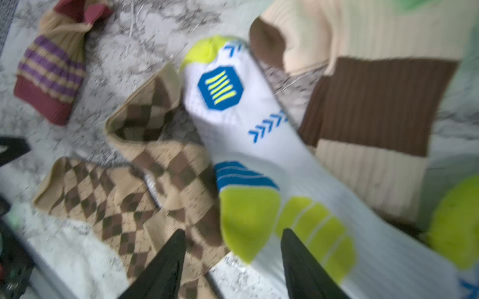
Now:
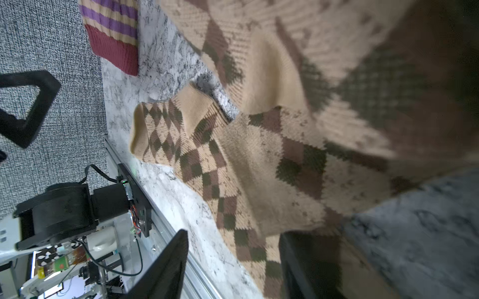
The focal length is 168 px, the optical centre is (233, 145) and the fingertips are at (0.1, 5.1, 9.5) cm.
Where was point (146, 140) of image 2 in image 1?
[58, 192]
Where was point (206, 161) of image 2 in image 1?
[128, 223]
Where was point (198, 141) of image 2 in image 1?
[125, 208]
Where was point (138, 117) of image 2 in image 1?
[57, 170]
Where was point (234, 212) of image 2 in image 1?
[144, 265]
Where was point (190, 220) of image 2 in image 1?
[95, 274]
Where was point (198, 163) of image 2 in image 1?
[119, 225]
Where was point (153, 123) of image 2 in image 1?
[74, 180]
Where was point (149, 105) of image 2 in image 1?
[74, 162]
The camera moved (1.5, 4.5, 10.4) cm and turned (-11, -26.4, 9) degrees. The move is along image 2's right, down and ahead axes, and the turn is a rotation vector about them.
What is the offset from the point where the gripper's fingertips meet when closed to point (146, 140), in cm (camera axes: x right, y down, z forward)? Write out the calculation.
In image 1: (58, 192)
Lens distortion: small
With the camera's turn undone = (58, 192) rotated by (11, 26.4, -9) degrees = (180, 165)
Shift in x = 180 - 146 = 34 px
Pixels from centre = 180 - 233 = -53 px
Depth = (focal length * move right - pixels from centre * move ahead) / shift = (168 * 1.5 - (-53) * 10.4) / 34 = (252 - (-551.2)) / 34 = 803.2 / 34 = 23.6 cm
Right of the camera = (x - centre x) * depth / focal length = (146 - 233) * 23.6 / 168 = -12.2 cm
Down from the camera = (y - centre y) * depth / focal length = (140 - 145) * 23.6 / 168 = -0.7 cm
From the fingertips = (right, down, depth) - fingertips = (-12.2, -0.7, 23.6) - (0.1, 5.1, 9.5) = (-12.3, -5.8, 14.1) cm
Between the fingers? no
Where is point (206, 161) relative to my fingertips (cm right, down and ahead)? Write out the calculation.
In image 1: (128, 223)
Lens distortion: small, but non-square pixels can throw off triangulation
Depth by eye: about 15.3 cm
Right of the camera: about -2.4 cm
Down from the camera: about 1.3 cm
From the fingertips = (right, down, depth) - fingertips = (-2.4, 1.3, 15.3) - (0.1, 5.1, 9.5) = (-2.5, -3.8, 5.8) cm
Between the fingers? no
